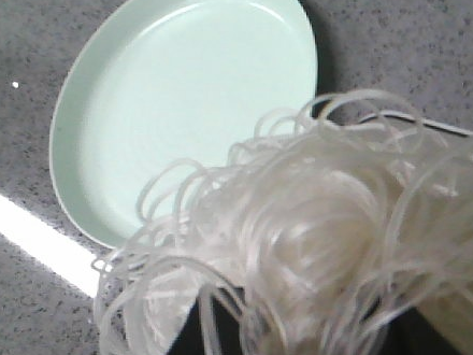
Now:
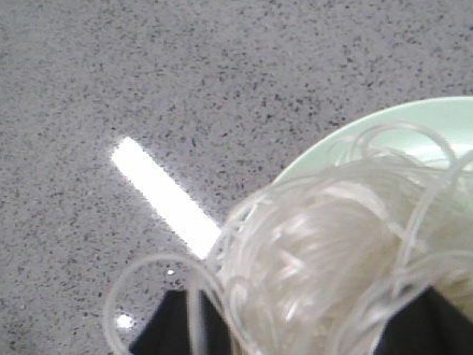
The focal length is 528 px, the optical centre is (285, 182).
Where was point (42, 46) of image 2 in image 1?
out of view
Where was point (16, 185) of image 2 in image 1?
out of view
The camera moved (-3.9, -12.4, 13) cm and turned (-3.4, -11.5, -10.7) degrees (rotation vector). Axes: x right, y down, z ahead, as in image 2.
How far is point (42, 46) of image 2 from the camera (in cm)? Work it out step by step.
Same point in image 1: out of view, so can't triangulate
Depth by eye ~ 44.2 cm
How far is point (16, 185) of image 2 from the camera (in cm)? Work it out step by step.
Same point in image 1: out of view, so can't triangulate
Depth by eye ~ 38.3 cm
